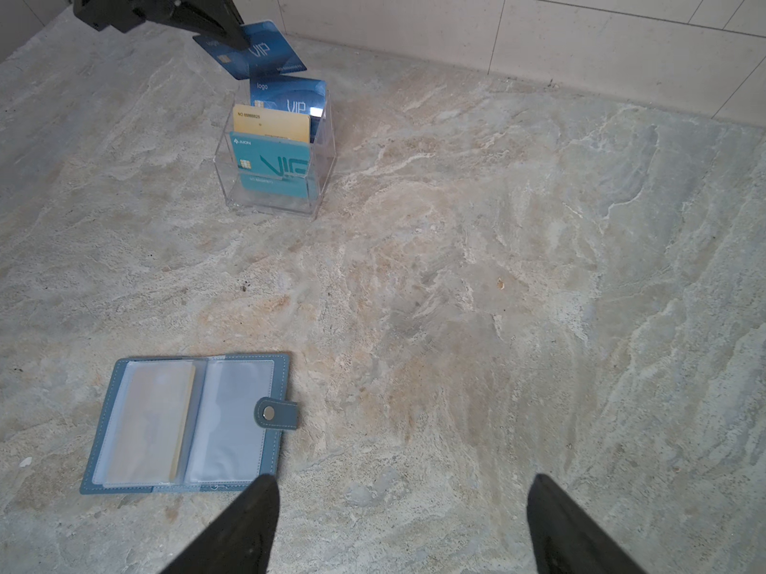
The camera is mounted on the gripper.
Prompt: Which half of the frame is the worse place to drop a tool that must not touch the gold credit card at pixel (255, 120), right or left?
a) right
b) left
Response: b) left

Prompt: Would you agree or disagree with calling it a mistake to say the gold credit card at pixel (255, 120) is right of the gripper from the camera's view?
a) agree
b) disagree
Response: a) agree

